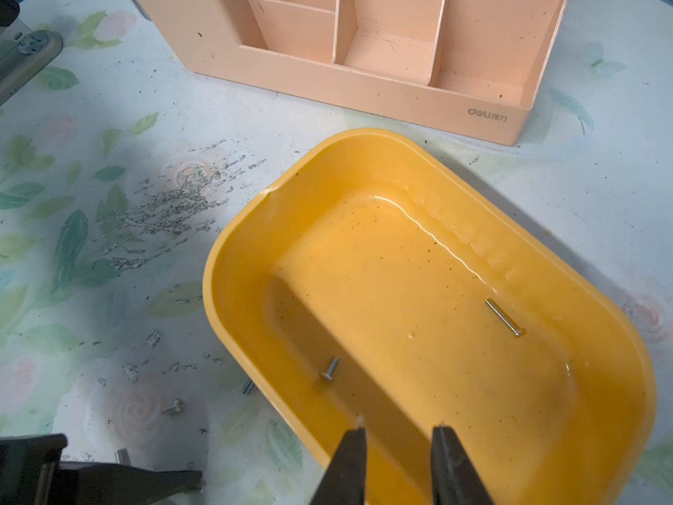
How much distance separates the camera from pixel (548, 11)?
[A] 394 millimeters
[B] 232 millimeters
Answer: [B] 232 millimeters
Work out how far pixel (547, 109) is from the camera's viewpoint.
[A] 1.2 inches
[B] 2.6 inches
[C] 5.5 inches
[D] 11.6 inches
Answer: [D] 11.6 inches
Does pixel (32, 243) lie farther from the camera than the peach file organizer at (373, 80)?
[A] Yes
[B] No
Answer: [A] Yes
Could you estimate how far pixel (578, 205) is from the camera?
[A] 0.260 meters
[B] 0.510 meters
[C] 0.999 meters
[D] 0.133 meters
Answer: [A] 0.260 meters
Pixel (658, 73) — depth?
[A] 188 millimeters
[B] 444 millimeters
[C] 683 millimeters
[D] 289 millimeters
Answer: [D] 289 millimeters
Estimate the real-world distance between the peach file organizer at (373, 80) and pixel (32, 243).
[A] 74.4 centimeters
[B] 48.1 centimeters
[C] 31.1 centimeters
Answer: [C] 31.1 centimeters
